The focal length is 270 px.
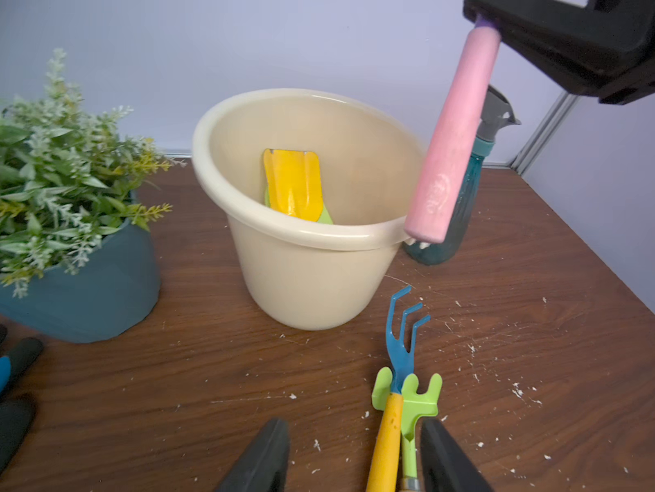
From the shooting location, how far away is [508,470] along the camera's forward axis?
10.19 inches

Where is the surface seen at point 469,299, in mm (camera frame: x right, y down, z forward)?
(215, 77, 395)

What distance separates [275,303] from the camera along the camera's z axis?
0.289m

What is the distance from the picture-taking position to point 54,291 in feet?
0.732

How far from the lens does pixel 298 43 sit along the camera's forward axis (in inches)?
18.77

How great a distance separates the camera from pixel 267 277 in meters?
0.257

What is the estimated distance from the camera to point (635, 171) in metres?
0.502

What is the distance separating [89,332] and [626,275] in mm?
859

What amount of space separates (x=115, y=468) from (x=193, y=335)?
116mm

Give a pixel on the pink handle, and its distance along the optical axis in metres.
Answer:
(450,141), 0.148 metres

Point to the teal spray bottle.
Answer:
(468, 212)

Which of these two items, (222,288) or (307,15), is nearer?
(222,288)

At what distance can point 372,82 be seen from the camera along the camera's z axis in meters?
0.540

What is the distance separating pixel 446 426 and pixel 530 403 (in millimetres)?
122

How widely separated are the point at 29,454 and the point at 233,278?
21.3cm

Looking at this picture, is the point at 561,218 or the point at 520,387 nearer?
the point at 520,387

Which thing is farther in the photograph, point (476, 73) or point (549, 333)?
point (549, 333)

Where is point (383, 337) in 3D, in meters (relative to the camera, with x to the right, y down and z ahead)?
(0.072, 0.109, 0.336)

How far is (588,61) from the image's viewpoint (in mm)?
119
